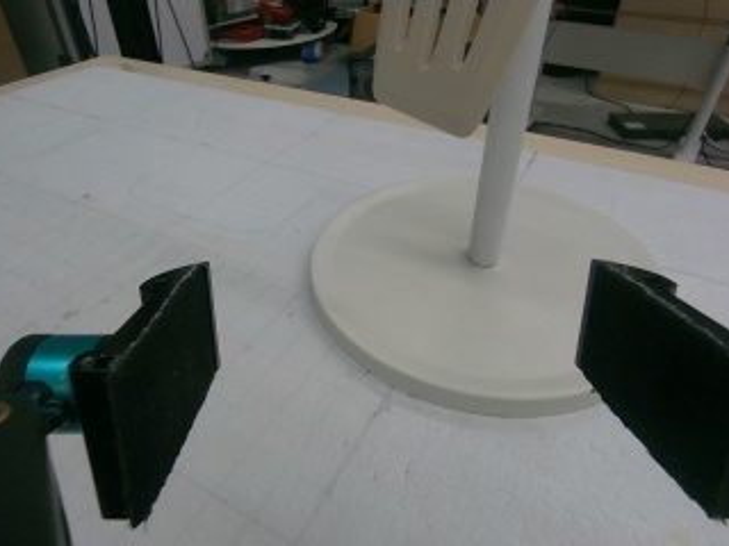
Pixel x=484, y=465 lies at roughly 8.2 in from the camera.
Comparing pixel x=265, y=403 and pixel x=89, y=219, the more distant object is pixel x=89, y=219.
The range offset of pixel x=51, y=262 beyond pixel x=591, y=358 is 8.5 in.
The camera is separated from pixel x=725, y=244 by 13.3 in.
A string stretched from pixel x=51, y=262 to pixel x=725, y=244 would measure 17.6 in.
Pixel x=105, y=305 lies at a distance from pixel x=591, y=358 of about 10.6 in.
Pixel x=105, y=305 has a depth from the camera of 11.1 in.
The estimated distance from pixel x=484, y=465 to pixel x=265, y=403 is 4.0 in.
